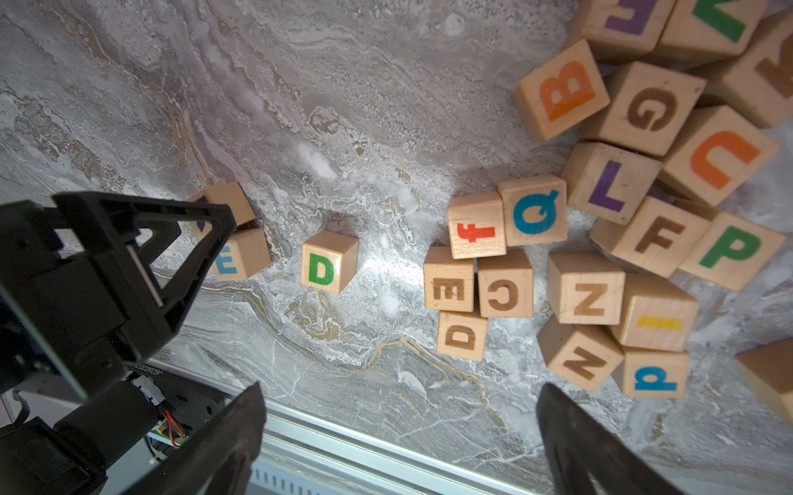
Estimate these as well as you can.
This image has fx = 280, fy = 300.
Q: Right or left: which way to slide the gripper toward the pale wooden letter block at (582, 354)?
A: From what I can see, right.
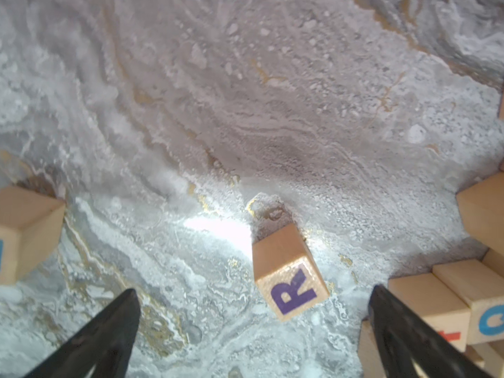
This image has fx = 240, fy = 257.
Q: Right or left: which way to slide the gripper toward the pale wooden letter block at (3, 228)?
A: From what I can see, left.
